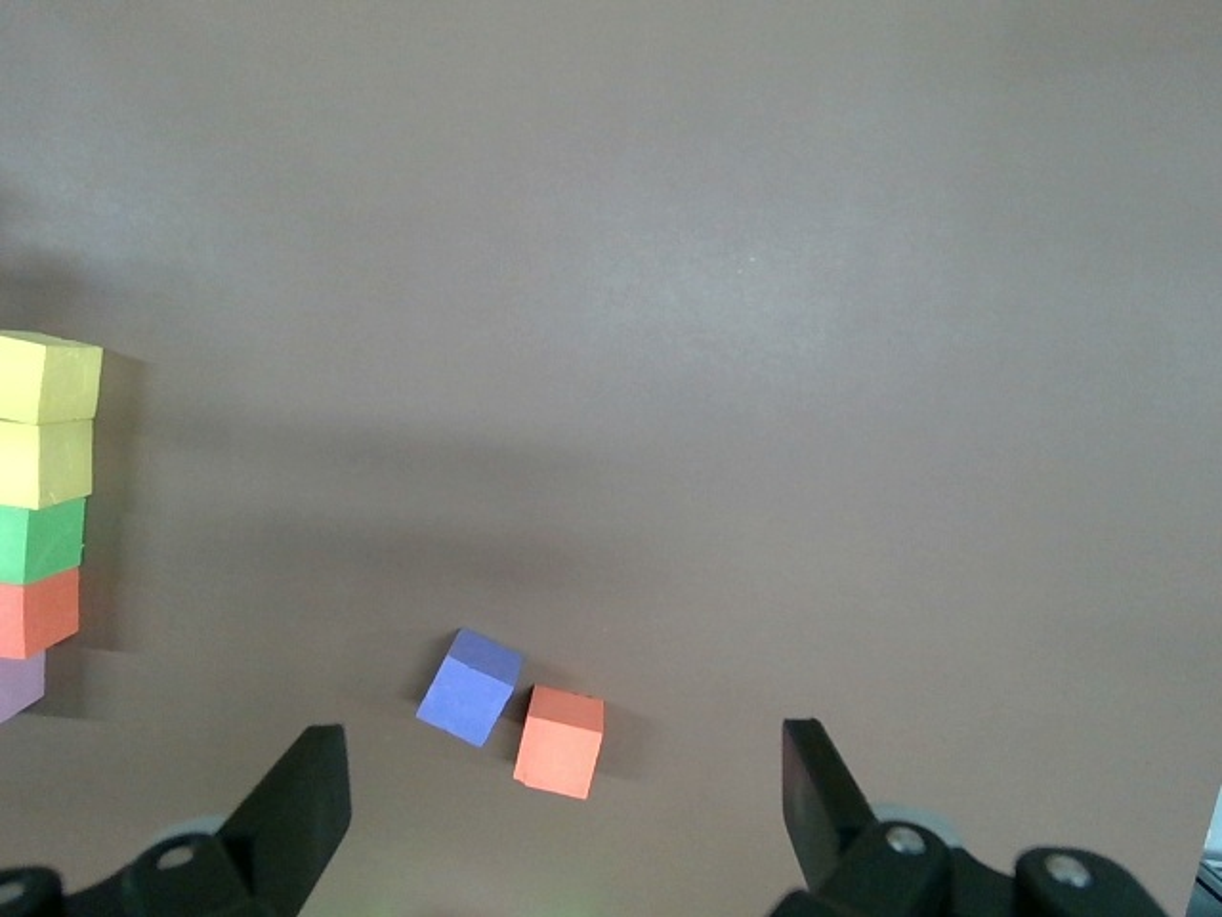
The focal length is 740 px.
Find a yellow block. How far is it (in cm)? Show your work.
Position in the image: (48, 373)
Endpoints: (51, 337), (51, 423)
Size in the image = 423 - 337 = 86 px
Actual size ≈ 6.3 cm
Distance = focal length · actual size / size in the image = 740 · 6.3 / 86 = 54.2 cm
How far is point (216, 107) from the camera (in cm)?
56.2
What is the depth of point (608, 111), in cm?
56.9
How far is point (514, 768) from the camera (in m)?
0.590
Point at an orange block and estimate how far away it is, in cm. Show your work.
Position in the image: (41, 612)
Endpoints: (40, 581), (40, 652)
Size in the image = 652 - 581 = 71 px
Actual size ≈ 5.8 cm
Distance = focal length · actual size / size in the image = 740 · 5.8 / 71 = 60.5 cm
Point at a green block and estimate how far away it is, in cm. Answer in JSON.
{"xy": [41, 539], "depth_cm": 56.1}
